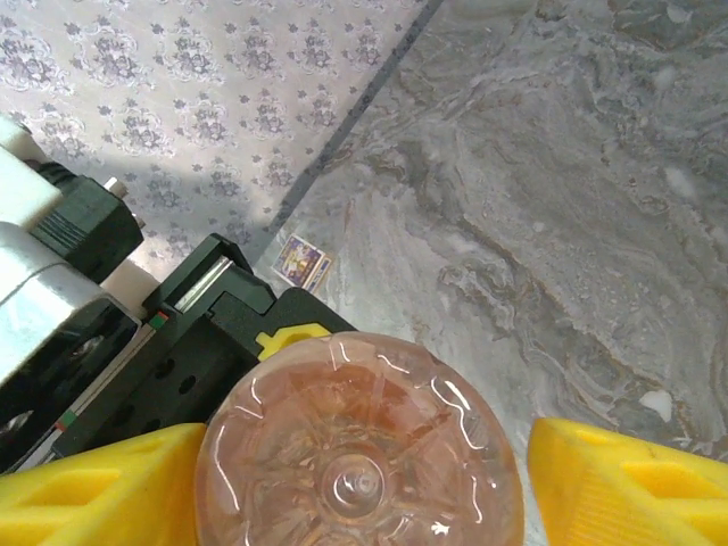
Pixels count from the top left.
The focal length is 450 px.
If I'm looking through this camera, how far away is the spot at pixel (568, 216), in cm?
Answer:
40.7 cm
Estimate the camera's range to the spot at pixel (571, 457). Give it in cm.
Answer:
7.5 cm
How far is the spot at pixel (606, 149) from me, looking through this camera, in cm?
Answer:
40.7 cm
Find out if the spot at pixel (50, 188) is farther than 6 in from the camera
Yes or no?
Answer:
no
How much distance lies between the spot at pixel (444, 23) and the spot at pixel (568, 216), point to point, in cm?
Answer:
38.3 cm
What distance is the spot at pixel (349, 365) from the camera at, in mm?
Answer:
83 mm
